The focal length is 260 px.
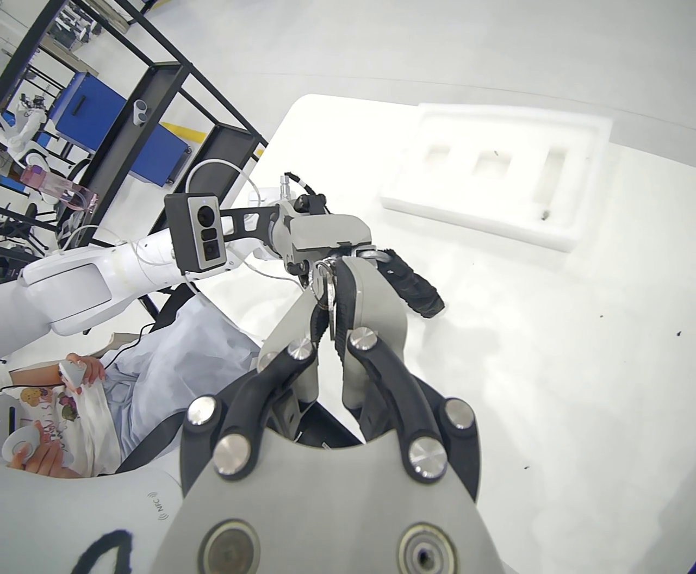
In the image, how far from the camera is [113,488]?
0.274 metres

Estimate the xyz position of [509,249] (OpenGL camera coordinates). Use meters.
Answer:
(0.267, 0.046, -0.392)

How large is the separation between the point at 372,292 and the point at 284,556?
0.073m

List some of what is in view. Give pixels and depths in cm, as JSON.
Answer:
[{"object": "white foam tray", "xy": [489, 174], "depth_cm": 40.5}]

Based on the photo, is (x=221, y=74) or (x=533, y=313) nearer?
(x=533, y=313)

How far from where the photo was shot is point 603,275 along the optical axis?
32.9 centimetres

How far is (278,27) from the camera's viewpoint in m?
2.022

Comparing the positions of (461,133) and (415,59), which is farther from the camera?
(415,59)

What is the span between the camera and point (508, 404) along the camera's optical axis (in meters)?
0.343

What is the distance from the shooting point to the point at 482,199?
1.306ft

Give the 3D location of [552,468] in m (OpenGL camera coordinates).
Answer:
(0.276, -0.244, -0.303)

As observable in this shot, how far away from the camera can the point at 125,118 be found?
2.999ft

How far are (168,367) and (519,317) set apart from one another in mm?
741

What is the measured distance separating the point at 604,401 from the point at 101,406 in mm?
989

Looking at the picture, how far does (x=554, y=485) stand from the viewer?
0.971 ft

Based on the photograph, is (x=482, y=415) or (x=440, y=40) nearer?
(x=482, y=415)

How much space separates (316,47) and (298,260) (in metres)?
2.178

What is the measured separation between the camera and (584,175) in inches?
13.38
